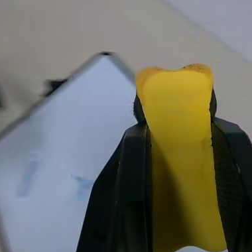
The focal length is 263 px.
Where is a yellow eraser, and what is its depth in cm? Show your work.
Position in the image: (180, 158)
Edge pixels: (173, 69), (187, 245)
Size in pixels = sqrt((187 - 173)^2 + (245 - 69)^2) = 177 px
Physical size ≈ 5.9 cm
Distance from the camera = focal length * physical size / size in pixels = 263 * 5.9 / 177 = 8.8 cm
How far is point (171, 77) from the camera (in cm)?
9.4
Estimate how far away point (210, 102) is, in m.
0.094
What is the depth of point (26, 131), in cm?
30.5
